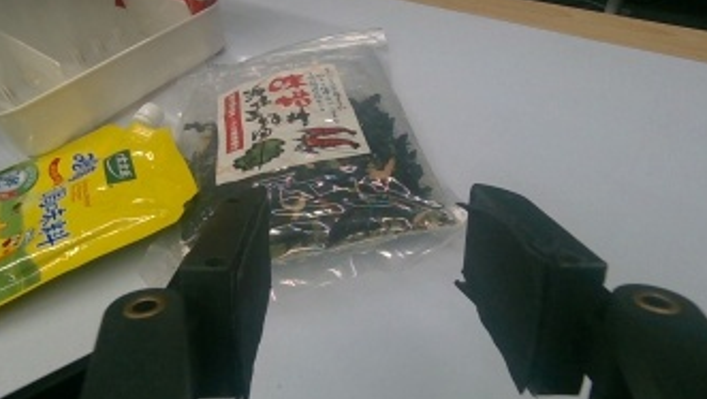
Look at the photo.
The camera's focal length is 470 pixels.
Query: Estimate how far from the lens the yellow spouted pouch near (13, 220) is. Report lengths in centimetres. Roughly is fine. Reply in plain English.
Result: Its depth is about 29 centimeters.
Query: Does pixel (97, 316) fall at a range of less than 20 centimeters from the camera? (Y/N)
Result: N
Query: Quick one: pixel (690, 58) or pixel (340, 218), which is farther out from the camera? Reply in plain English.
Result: It would be pixel (690, 58).
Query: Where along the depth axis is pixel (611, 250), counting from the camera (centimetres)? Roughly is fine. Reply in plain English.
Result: I'd estimate 27 centimeters.
